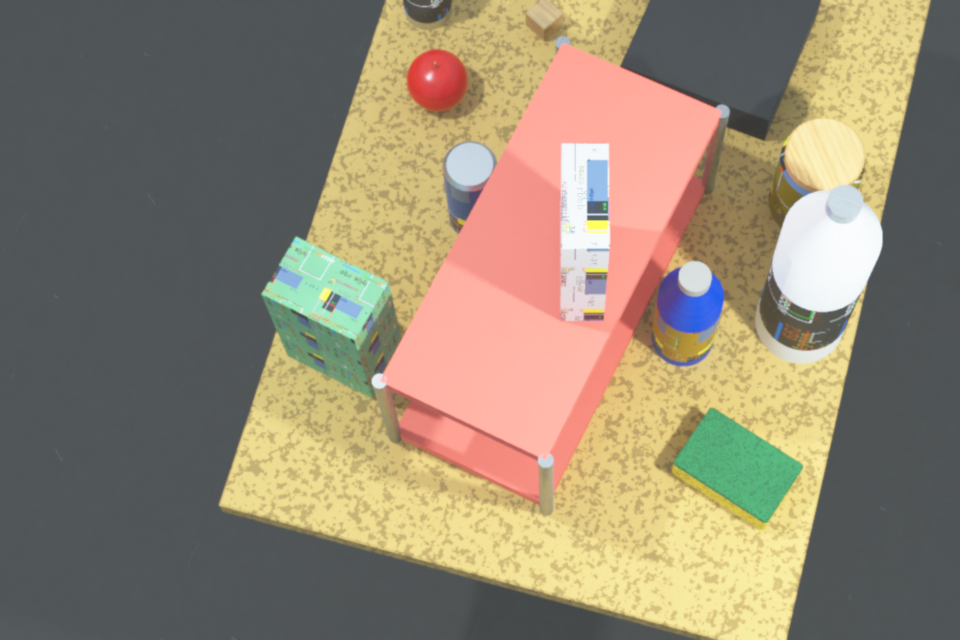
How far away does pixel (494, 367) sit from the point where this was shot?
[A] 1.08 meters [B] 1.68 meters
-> B
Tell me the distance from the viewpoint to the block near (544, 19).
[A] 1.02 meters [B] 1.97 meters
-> B
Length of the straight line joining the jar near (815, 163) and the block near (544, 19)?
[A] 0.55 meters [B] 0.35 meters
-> B
